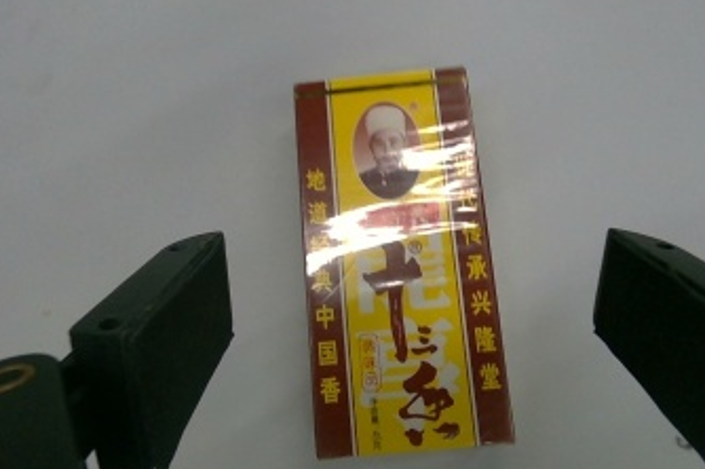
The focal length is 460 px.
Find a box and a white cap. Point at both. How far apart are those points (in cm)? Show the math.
Box: pixel (410, 381), depth ≈ 13.6 cm
White cap: pixel (385, 117), depth ≈ 15.2 cm
Offset in the image plane ≈ 8.2 cm
Depth offset = 15.2 − 13.6 = 1.6 cm
Distance = √(offset in the image plane² + depth offset²) = √(8.2² + 1.6²) = 8.4 cm
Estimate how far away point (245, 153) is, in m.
0.176
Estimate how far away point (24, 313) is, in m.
0.168
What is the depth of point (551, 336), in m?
0.160
